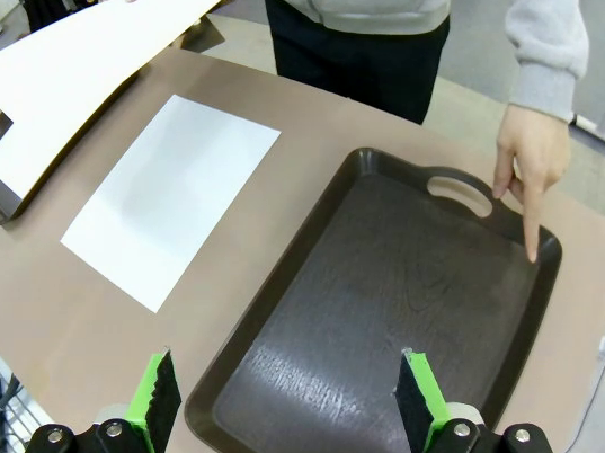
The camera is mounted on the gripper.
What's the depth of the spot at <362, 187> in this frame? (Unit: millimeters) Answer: Approximately 494 mm.
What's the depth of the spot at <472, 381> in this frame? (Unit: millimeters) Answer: Approximately 380 mm.
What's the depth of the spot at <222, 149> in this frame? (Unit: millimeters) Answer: Approximately 557 mm.
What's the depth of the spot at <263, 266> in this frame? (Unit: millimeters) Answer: Approximately 472 mm.
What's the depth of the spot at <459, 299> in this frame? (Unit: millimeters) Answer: Approximately 421 mm.
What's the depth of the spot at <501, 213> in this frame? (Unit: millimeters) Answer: Approximately 440 mm.
